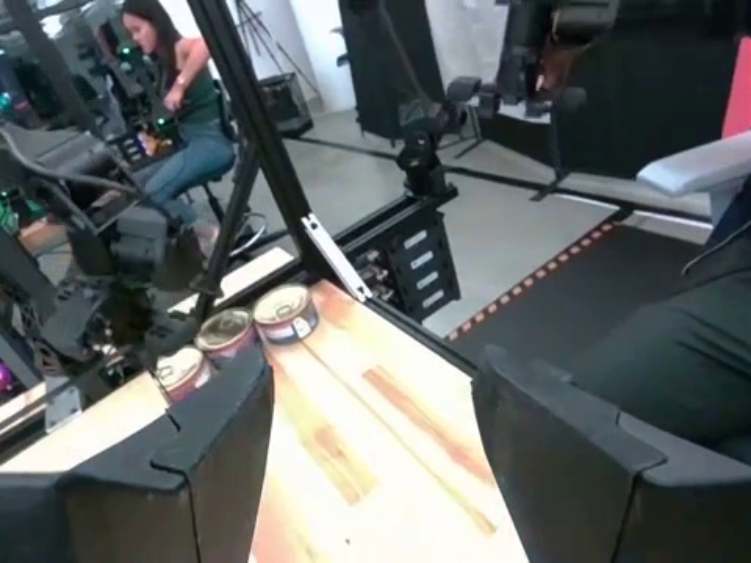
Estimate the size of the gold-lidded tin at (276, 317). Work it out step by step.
Actual span ≈ 8.0 cm
Opposite edges: (257, 325), (313, 305)
Span in the image = √((313 - 257)² + (325 - 305)²) = 59 px
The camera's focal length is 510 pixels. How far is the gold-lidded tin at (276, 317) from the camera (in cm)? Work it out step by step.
Distance = focal length · actual span / span in the image = 510 · 8.0 / 59 = 69.2 cm
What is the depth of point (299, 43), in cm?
460.1
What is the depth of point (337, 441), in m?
0.518
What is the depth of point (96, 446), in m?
0.408
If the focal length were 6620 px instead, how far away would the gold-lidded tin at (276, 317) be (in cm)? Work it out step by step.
Distance = focal length · actual span / span in the image = 6620 · 8.0 / 59 = 897.6 cm
